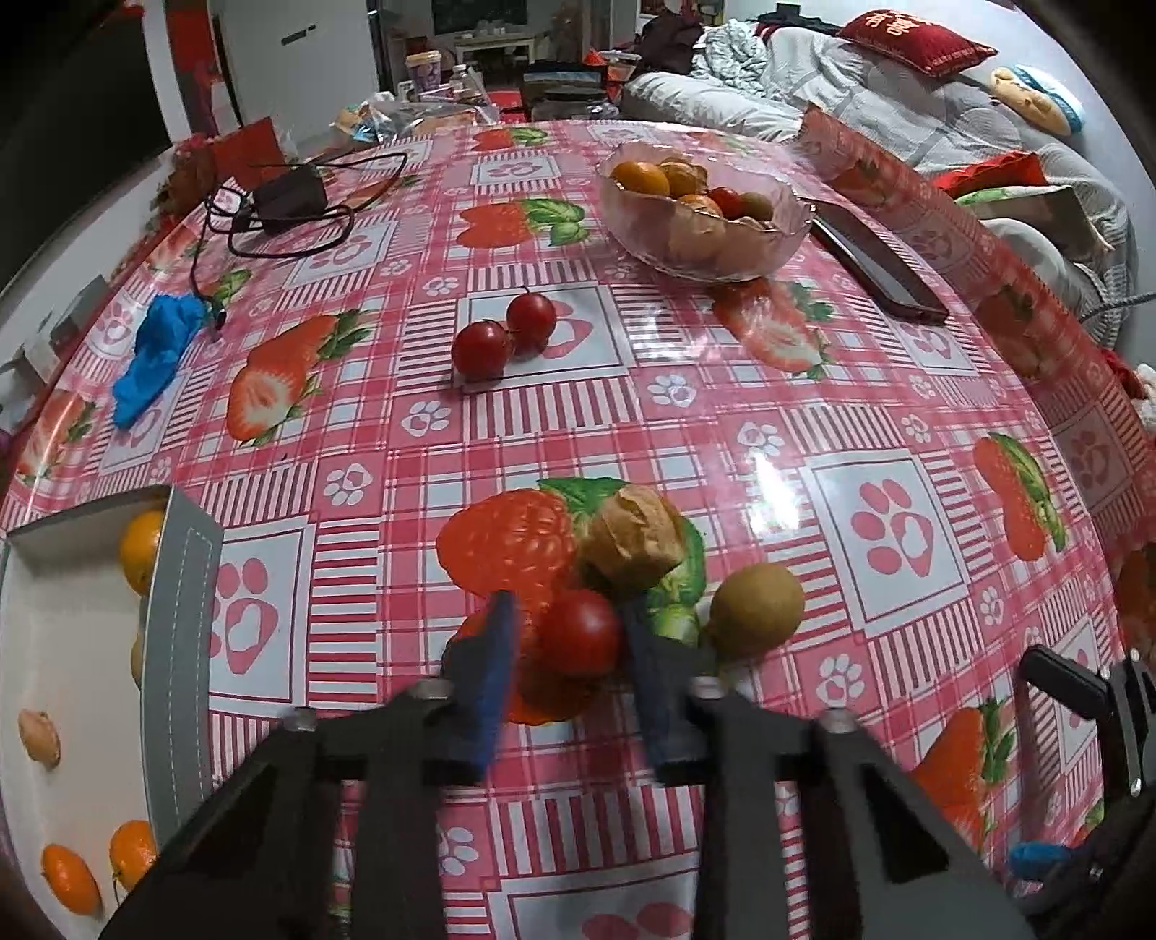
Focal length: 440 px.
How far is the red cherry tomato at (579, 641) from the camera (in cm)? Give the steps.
Actual size ≈ 2.3 cm
Opposite edges: (579, 589), (579, 677)
Apparent size = 677 − 589 = 88 px
Depth = focal length × actual size ÷ apparent size = 440 × 2.3 ÷ 88 = 11.5 cm
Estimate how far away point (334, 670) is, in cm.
11.6
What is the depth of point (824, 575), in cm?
13.0
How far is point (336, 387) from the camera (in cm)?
17.4
